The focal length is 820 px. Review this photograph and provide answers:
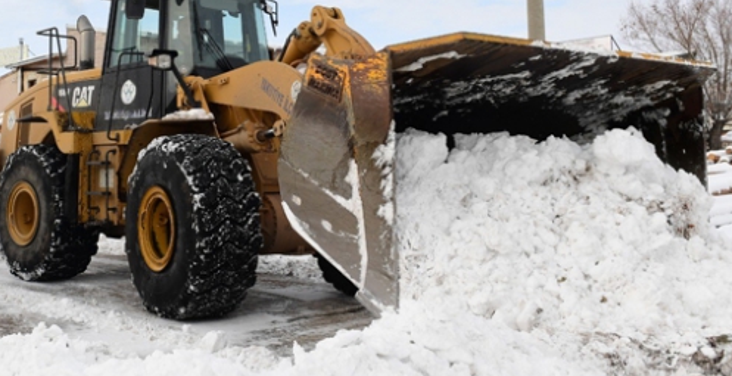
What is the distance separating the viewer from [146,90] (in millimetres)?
6240

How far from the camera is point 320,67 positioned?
4.56 meters

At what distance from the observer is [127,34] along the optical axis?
6732mm

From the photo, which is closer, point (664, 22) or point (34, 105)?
point (34, 105)

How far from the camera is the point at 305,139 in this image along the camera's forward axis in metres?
4.65

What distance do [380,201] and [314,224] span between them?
20.9 inches

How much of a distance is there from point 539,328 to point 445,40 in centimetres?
150

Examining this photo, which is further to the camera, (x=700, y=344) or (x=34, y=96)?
(x=34, y=96)

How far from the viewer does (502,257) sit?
428 cm

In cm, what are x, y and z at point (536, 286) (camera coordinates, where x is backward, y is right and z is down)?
(-417, 86, 50)

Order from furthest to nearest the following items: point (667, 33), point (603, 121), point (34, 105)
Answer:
point (667, 33), point (34, 105), point (603, 121)

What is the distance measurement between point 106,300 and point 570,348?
12.9ft

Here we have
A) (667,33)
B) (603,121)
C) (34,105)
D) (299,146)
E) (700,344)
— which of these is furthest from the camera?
(667,33)

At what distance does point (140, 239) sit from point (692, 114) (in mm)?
3809

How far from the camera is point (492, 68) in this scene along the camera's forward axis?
4.70 meters

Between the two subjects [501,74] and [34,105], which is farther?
[34,105]

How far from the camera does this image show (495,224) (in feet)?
14.4

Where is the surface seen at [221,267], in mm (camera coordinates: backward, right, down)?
(-5099, -907, 500)

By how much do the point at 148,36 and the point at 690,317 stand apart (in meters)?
4.43

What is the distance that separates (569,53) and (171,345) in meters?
2.83

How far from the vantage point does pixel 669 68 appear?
5.16 meters

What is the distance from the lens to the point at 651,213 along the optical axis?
472cm

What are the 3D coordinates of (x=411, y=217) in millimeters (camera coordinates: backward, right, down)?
(-4390, 242, 157)
